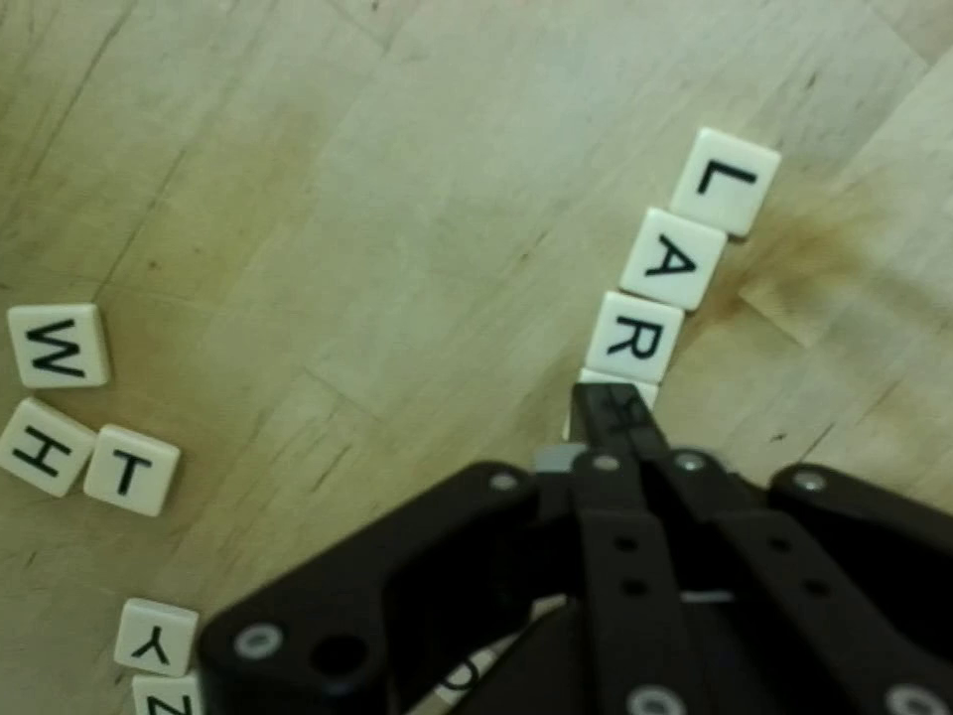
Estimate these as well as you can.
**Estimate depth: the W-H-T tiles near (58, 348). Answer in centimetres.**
about 16.4 cm

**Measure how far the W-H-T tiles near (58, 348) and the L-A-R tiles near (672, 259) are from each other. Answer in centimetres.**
about 13.9 cm

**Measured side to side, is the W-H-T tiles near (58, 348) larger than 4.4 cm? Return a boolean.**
false

